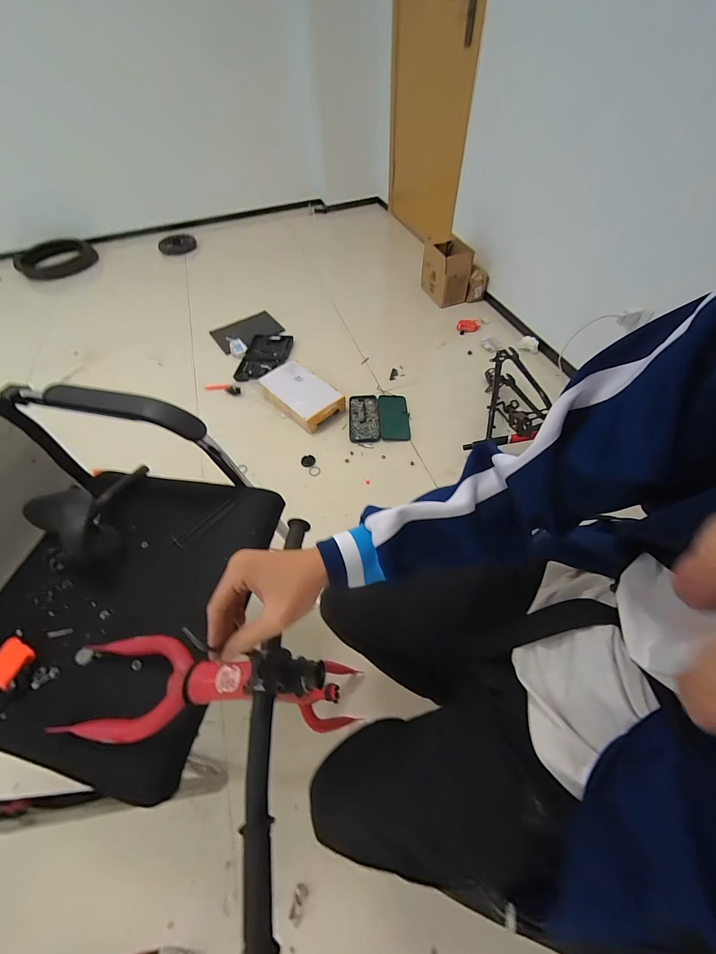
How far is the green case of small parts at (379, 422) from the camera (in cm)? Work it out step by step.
Opposite edges: (348, 419), (409, 419)
Actual size ≈ 25.3 cm
Apparent size = 409 − 348 = 61 px
Focal length ≈ 340 px
Depth = focal length × actual size / apparent size = 340 × 25.3 / 61 = 141.0 cm
